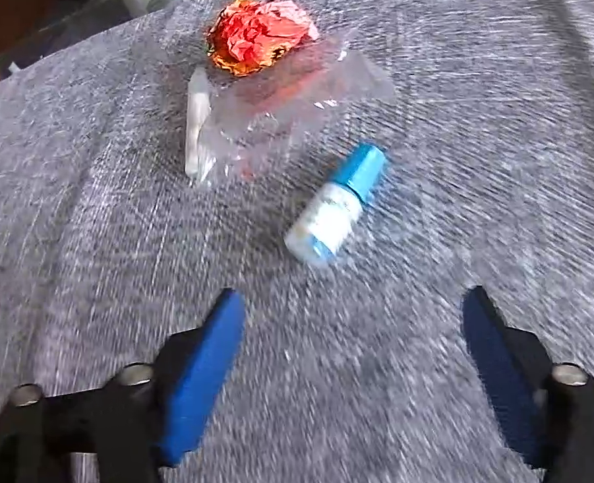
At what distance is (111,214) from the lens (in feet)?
0.724

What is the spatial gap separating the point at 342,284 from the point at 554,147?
0.115 meters

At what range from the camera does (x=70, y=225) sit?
0.228m

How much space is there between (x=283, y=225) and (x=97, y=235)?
0.116 meters

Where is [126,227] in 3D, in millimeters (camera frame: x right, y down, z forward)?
(-95, -5, 212)

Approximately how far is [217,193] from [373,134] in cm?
8.3

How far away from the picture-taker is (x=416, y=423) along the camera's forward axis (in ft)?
0.424

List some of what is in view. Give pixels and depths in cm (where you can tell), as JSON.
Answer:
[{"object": "grey-clothed bench", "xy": [581, 169], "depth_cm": 14.6}, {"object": "white tube", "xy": [194, 126], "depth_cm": 22.3}, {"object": "clear plastic bag", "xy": [297, 103]}, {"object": "small blue-capped bottle", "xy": [333, 206], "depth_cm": 15.8}]

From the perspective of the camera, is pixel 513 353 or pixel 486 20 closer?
pixel 513 353

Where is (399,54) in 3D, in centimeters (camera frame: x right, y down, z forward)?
(5.6, -10.5, 20.7)

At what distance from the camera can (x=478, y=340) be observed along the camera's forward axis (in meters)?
0.093

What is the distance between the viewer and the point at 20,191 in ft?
0.892

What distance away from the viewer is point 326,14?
0.247 metres

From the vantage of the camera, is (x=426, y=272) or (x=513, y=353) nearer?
(x=513, y=353)

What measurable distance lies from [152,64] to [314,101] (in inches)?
6.03

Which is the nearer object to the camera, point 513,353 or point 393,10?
point 513,353

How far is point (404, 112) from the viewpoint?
189 mm

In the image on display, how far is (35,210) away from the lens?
0.253 m
